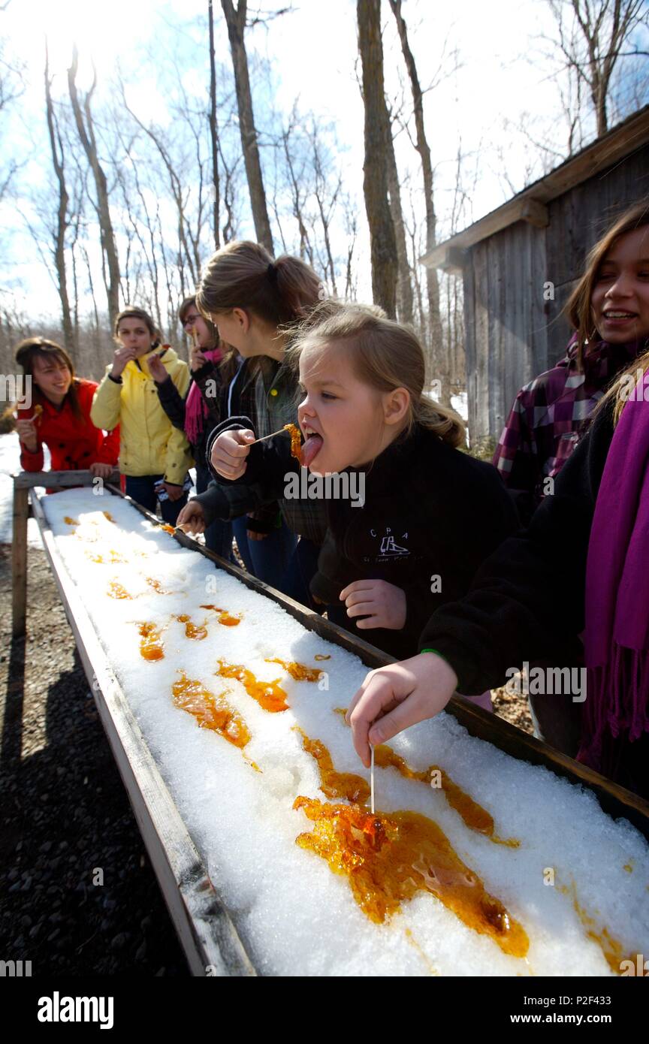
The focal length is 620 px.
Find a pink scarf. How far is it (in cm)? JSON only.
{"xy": [198, 403], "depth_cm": 248.7}
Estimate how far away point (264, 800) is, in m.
0.784
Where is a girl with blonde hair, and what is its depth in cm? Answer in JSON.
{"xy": [393, 478], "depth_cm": 119.7}
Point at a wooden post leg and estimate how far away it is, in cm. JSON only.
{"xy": [20, 559], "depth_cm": 281.7}
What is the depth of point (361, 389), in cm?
114.0
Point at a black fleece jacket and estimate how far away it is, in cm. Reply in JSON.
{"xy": [528, 580], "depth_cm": 84.8}
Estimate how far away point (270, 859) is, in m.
0.702
